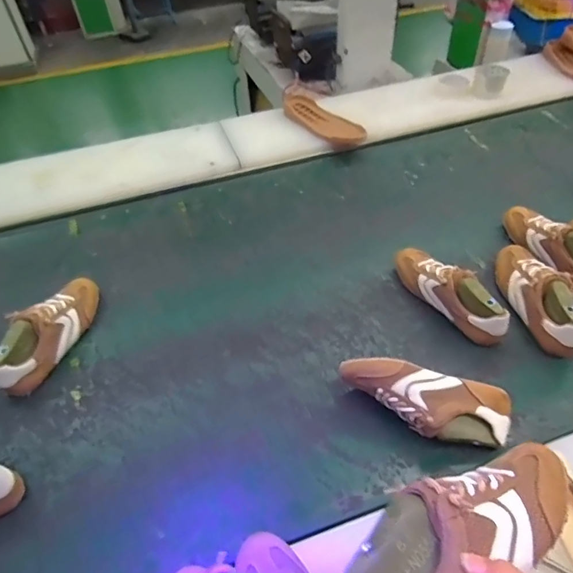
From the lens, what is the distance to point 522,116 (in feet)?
4.356

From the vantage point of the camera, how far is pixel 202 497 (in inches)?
24.76

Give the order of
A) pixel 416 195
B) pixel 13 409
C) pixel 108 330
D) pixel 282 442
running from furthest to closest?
pixel 416 195, pixel 108 330, pixel 13 409, pixel 282 442

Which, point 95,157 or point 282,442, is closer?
point 282,442

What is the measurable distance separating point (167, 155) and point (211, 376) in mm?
657

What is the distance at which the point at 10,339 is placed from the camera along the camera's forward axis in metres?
0.724

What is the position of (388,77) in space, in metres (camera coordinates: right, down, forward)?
(0.329, -0.678, 1.453)

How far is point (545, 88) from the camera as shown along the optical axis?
135.3cm

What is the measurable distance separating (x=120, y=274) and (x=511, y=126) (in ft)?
3.785

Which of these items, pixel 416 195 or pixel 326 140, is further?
pixel 326 140

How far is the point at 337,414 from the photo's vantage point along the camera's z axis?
2.280 feet

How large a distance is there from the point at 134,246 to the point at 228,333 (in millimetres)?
334

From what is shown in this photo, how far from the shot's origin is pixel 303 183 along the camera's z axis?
1.125 m

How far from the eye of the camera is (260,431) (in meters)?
0.677

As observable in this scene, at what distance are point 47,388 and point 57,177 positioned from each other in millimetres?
602

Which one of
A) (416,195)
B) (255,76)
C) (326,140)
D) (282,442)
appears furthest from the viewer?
(255,76)

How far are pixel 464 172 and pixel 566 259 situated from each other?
397mm

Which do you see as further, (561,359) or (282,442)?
(561,359)

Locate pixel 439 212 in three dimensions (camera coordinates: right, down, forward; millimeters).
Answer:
(366, -177, 1070)

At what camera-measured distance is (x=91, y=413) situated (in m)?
0.718

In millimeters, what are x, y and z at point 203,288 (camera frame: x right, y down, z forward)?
(-163, 4, 882)

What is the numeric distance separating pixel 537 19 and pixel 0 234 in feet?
6.686

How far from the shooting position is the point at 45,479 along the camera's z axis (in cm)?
65.4
